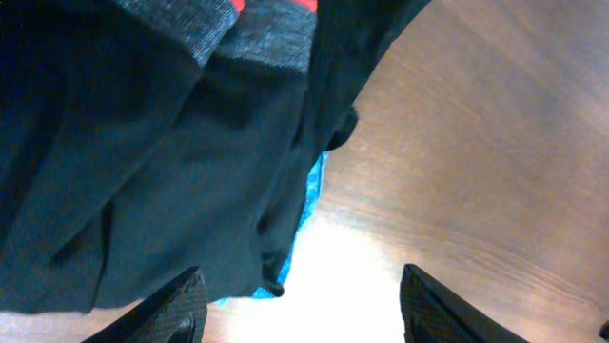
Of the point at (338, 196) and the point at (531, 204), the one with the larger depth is the point at (531, 204).
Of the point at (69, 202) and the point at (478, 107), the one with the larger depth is the point at (478, 107).
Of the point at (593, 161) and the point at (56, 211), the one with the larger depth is the point at (593, 161).
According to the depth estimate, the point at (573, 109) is 454 mm from the camera.
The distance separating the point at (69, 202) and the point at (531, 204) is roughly 567 mm.
